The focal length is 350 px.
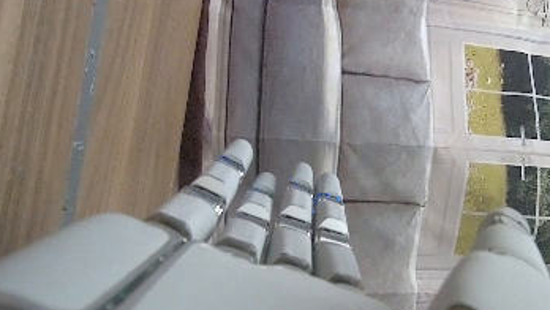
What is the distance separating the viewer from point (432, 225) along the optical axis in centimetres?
54.2

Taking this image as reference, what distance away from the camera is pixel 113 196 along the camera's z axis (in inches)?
14.88

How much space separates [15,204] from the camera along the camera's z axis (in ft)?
0.81

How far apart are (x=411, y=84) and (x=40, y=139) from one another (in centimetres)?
47.1

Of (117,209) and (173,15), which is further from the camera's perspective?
(173,15)

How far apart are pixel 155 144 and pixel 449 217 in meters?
0.44

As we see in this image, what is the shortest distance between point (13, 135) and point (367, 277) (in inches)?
18.65

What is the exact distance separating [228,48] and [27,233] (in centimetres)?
38.3

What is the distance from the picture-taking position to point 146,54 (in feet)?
1.36

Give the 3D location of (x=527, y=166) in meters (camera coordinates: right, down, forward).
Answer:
(0.419, 0.016, 0.510)

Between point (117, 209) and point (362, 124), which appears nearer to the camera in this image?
point (117, 209)

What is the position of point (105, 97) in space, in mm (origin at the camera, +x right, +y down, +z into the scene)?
(-136, -42, 340)

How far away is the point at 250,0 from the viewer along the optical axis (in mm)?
588

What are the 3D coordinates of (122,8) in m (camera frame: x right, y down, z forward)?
(-0.124, -0.114, 0.350)

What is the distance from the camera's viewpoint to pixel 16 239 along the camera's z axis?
0.25 metres

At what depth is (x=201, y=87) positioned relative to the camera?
577mm

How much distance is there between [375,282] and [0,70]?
1.648ft

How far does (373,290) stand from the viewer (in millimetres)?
545

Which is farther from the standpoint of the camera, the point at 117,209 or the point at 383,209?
the point at 383,209

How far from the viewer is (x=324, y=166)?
0.54 meters

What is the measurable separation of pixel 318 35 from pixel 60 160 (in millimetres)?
393
